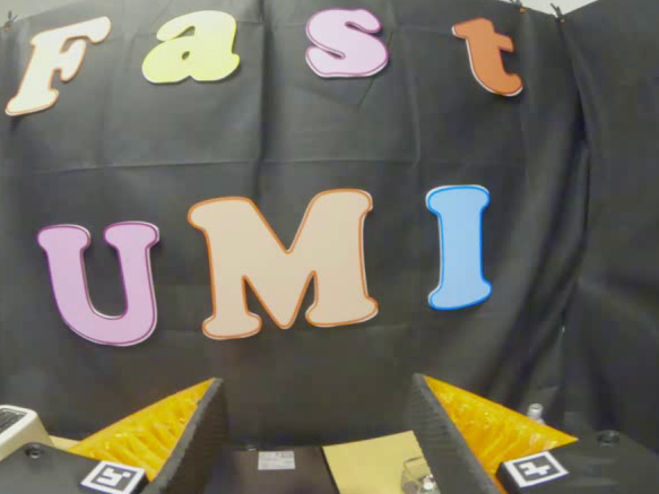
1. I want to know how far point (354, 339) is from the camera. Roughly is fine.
762 mm.
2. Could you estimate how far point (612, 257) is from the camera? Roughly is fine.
789 mm.
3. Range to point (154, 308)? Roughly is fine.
689 mm.
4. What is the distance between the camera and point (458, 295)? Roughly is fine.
803 mm.
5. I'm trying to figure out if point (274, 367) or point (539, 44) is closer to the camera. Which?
Point (274, 367).
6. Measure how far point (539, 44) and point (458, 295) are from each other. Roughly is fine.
957 mm.
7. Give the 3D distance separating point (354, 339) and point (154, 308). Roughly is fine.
424 mm.
